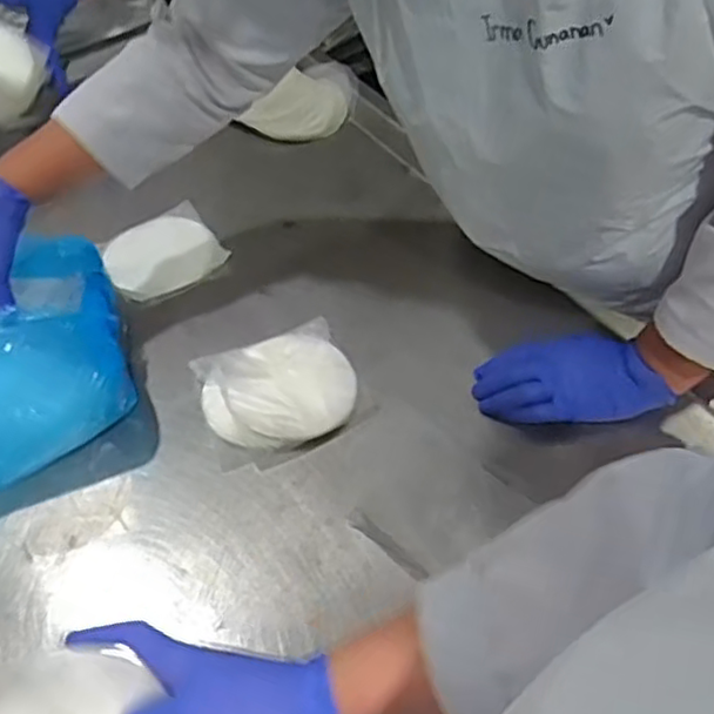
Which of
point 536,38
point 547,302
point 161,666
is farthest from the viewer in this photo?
point 547,302

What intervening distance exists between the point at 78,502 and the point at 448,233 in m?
0.488

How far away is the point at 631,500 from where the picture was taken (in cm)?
40.6

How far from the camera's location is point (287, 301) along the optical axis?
0.834 meters

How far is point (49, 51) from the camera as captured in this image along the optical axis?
39.16 inches

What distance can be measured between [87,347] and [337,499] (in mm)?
270

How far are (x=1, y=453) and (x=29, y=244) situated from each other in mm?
241

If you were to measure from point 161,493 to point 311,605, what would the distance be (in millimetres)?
172

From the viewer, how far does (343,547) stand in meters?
0.660

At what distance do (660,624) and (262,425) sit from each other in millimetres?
527

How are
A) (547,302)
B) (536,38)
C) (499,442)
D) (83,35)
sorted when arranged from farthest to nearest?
1. (83,35)
2. (547,302)
3. (499,442)
4. (536,38)

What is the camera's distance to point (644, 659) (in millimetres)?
223

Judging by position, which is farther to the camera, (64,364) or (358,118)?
(358,118)

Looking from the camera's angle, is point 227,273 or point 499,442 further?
point 227,273

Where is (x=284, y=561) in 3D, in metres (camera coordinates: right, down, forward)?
(-0.063, 0.178, 0.657)

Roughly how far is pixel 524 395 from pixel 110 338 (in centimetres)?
39.5

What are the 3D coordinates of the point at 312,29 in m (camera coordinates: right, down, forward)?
(-0.041, -0.306, 0.707)

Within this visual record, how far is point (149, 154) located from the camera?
0.761 metres

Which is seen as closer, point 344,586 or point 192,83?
point 344,586

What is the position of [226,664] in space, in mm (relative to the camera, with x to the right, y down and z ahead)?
(-76, 179, 441)

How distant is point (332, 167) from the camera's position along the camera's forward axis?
101.0 cm

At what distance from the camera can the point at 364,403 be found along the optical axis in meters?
0.742

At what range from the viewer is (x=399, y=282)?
33.89 inches
